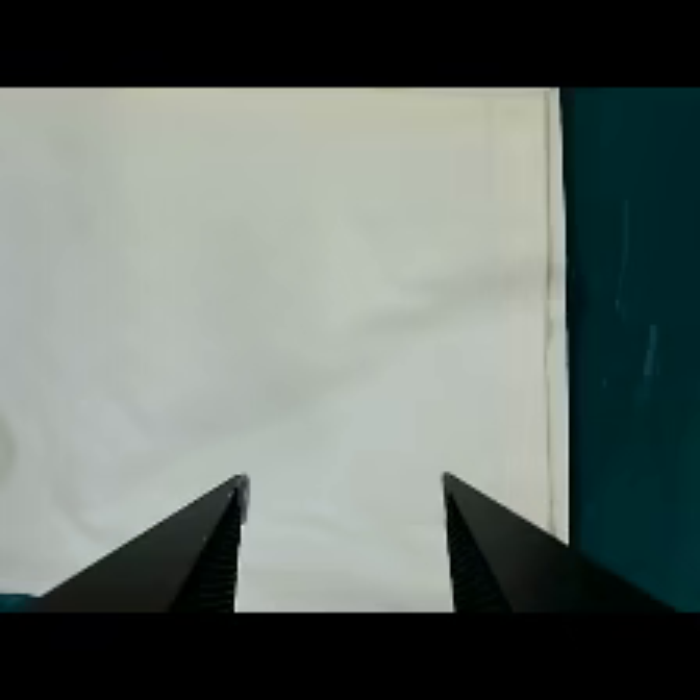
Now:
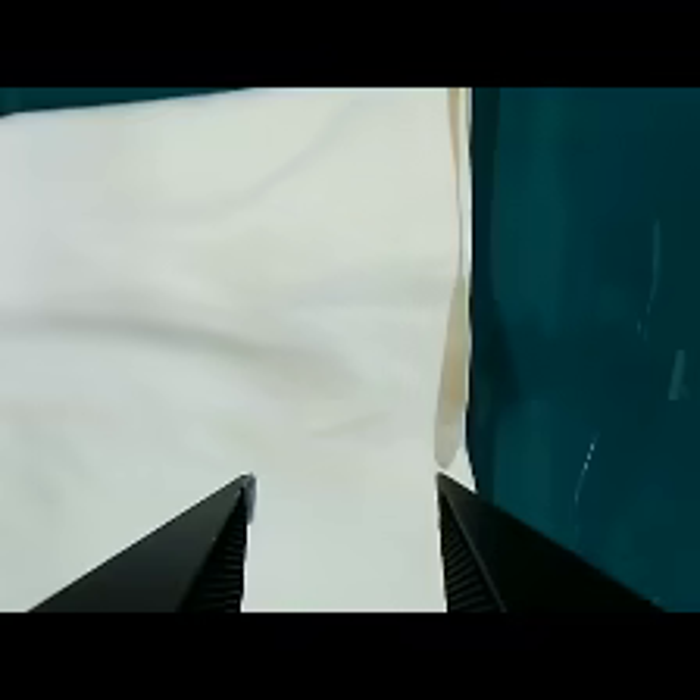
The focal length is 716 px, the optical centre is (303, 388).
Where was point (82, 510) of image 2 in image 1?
[99, 509]
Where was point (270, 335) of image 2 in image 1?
[305, 363]
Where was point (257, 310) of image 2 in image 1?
[294, 338]
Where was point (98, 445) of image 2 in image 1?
[120, 448]
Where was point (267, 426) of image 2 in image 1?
[293, 448]
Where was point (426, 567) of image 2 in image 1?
[435, 593]
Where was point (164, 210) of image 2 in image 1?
[209, 230]
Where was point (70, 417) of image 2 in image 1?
[94, 419]
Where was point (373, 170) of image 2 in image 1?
[423, 216]
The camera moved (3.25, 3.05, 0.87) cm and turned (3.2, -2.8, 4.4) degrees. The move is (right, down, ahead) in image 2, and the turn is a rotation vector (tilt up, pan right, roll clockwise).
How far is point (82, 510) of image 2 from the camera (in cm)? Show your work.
Same point in image 1: (99, 509)
Lens distortion: small
With the camera's turn undone = (99, 509) rotated by (-3.2, 2.8, -4.4) degrees = (146, 563)
Disparity in x = 146 - 82 = 64 px
Pixels from centre = 146 - 303 = -157 px
Depth = (focal length × move right - pixels from centre × move ahead) / disparity = (716 × 3.25 - (-157) × 0.87) / 64 = (2327 - (-136.59)) / 64 = 2463.59 / 64 = 38.5 cm
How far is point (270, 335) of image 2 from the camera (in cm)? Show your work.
Same point in image 1: (305, 363)
Lens distortion: small
With the camera's turn undone = (305, 363) rotated by (-3.2, 2.8, -4.4) degrees = (340, 402)
Disparity in x = 340 - 270 = 70 px
Pixels from centre = 340 - 303 = 37 px
Depth = (focal length × move right - pixels from centre × move ahead) / disparity = (716 × 3.25 - 37 × 0.87) / 70 = (2327 - 32.19) / 70 = 2294.81 / 70 = 32.8 cm
